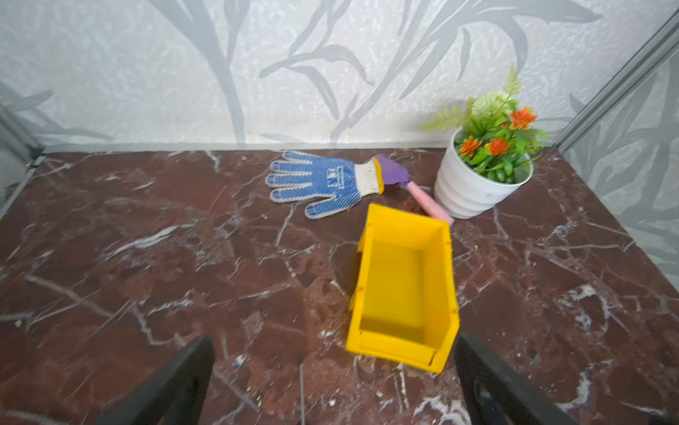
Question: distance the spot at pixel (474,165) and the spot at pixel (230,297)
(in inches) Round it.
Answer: 16

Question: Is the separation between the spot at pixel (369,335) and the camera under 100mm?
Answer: No.

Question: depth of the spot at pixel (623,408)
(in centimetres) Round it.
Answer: 34

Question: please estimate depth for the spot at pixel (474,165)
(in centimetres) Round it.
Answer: 41

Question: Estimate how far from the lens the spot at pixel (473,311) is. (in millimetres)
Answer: 389

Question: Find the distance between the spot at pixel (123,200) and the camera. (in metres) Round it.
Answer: 0.42

